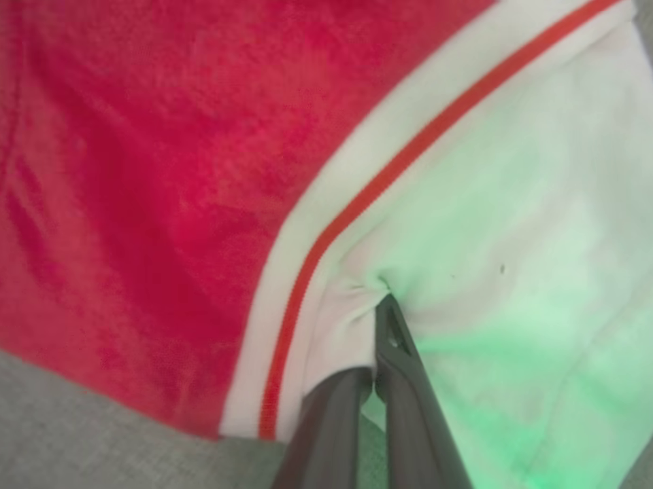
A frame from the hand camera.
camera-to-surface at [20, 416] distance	92 millimeters
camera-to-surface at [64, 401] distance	92 millimeters
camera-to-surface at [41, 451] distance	92 millimeters
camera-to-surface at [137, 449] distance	92 millimeters
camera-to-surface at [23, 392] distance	92 millimeters
